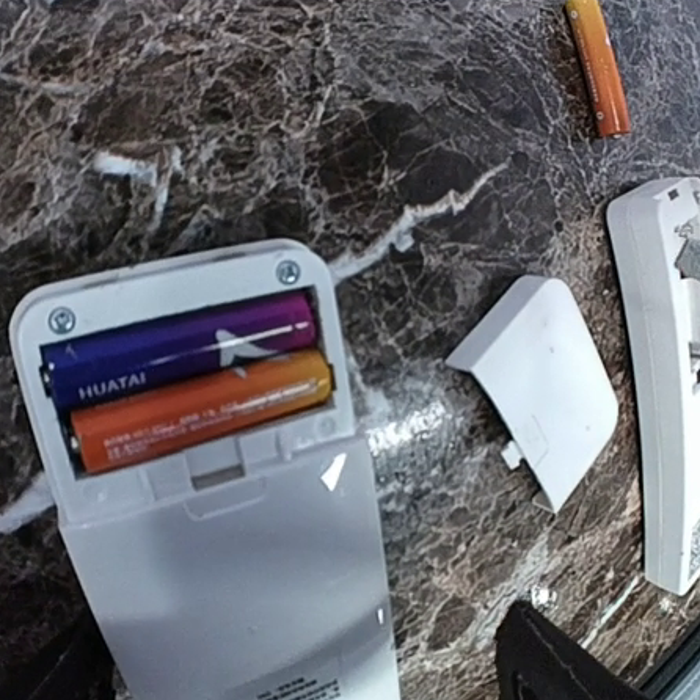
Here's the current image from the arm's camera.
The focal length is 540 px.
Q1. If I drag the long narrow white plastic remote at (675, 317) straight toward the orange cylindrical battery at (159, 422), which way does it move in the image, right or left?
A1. left

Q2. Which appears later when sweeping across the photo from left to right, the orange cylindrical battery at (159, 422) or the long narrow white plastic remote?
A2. the long narrow white plastic remote

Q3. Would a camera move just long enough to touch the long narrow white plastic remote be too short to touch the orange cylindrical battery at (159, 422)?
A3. no

